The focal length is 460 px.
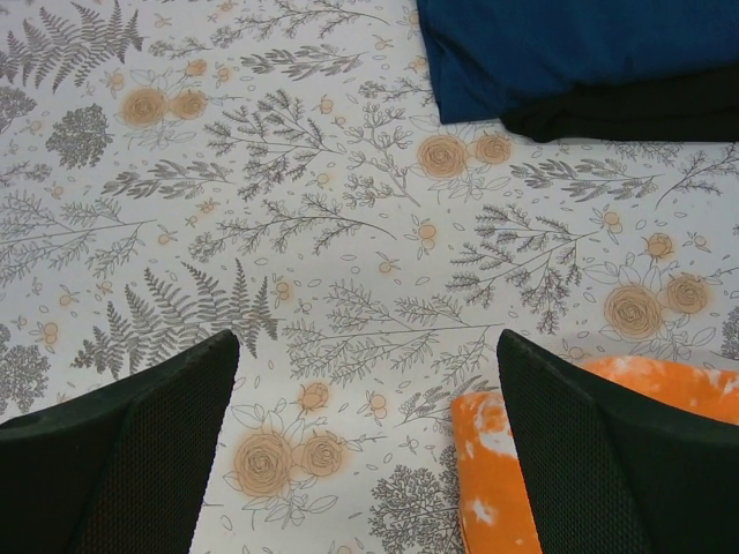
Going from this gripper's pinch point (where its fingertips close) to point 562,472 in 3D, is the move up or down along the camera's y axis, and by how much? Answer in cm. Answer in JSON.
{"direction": "down", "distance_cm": 2.2}

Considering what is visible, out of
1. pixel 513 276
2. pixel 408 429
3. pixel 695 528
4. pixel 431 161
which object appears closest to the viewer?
pixel 695 528

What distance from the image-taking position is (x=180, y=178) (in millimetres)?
371

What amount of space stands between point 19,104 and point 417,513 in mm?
475

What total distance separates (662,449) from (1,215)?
0.471 metres

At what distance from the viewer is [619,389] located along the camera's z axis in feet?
0.308

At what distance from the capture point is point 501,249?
0.337 metres

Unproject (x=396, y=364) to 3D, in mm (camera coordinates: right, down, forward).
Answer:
(19, 58, 320)

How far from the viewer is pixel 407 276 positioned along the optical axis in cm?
33.7

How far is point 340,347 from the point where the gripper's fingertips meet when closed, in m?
0.180

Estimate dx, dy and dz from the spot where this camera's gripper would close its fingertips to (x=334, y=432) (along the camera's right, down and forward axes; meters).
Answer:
(-0.023, 0.084, 0.161)

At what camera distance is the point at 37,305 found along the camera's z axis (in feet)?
1.144

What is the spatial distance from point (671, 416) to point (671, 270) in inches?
11.71

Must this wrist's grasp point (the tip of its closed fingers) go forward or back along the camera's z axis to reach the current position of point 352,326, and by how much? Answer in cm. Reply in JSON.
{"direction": "forward", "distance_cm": 18.0}

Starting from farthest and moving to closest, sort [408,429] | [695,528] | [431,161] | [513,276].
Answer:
[431,161], [513,276], [408,429], [695,528]

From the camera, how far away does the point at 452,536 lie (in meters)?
0.289

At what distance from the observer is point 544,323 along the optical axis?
12.63 inches

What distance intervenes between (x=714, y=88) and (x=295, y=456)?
0.403m

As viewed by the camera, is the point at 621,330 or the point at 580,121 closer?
the point at 621,330

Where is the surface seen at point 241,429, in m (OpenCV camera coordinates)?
(-0.089, 0.103, 0.314)

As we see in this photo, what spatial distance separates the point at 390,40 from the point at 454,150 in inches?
4.75

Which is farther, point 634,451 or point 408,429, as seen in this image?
point 408,429

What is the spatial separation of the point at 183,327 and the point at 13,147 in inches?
9.19

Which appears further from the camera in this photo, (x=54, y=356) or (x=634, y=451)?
(x=54, y=356)

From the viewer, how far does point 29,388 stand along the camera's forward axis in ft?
1.089

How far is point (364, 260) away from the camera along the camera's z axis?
1.122ft

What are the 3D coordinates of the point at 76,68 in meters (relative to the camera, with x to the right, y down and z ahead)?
(-0.266, -0.194, 0.407)
